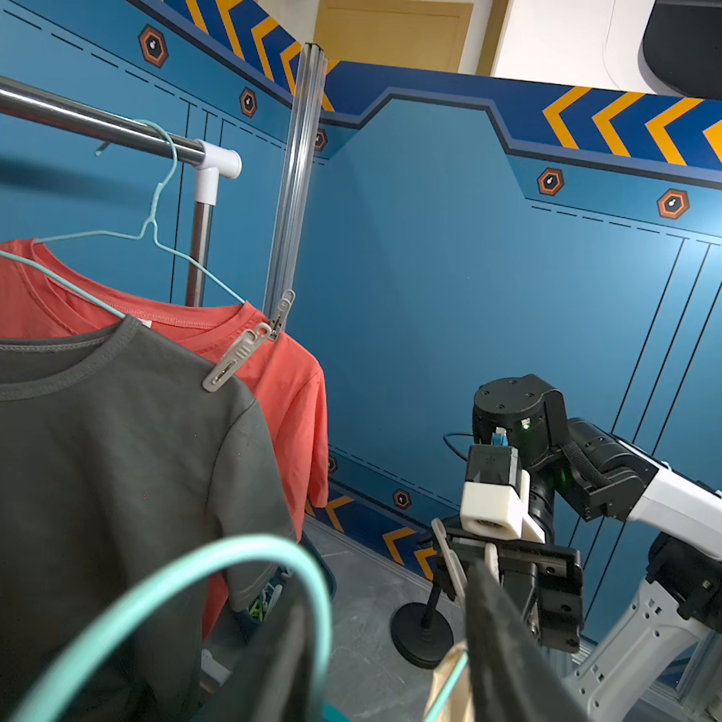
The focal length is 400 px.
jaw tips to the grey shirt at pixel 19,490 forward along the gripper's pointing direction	190mm
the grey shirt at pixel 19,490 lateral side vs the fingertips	left
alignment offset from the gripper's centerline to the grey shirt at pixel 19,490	left: 312mm, down: 158mm
